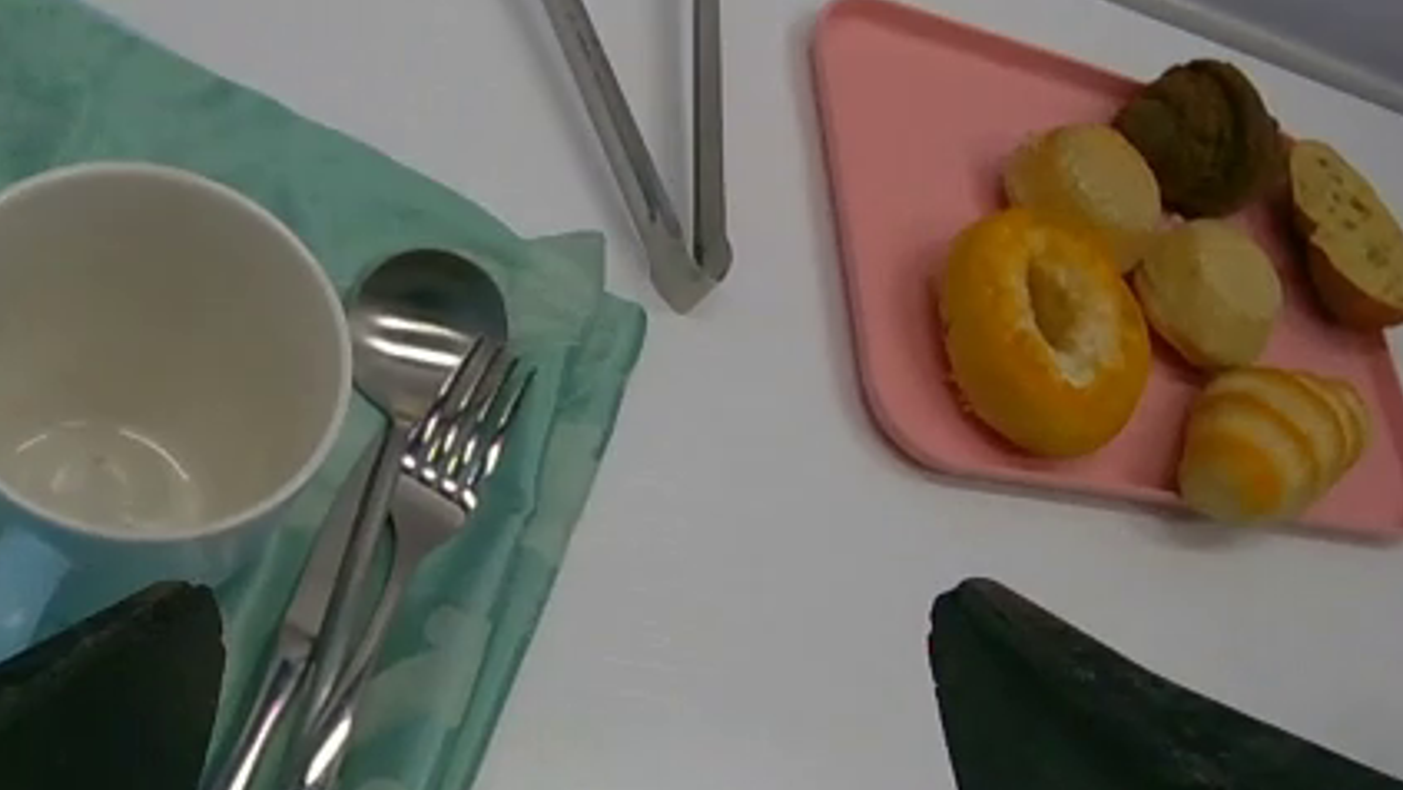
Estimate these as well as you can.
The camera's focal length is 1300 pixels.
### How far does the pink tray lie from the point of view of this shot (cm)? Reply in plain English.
The pink tray has a depth from the camera of 55.2 cm.

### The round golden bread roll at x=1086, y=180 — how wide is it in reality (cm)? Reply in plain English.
The physical width of the round golden bread roll at x=1086, y=180 comes out to 6.1 cm.

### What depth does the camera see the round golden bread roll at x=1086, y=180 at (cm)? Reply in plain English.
The scene depth at the round golden bread roll at x=1086, y=180 is 51.2 cm.

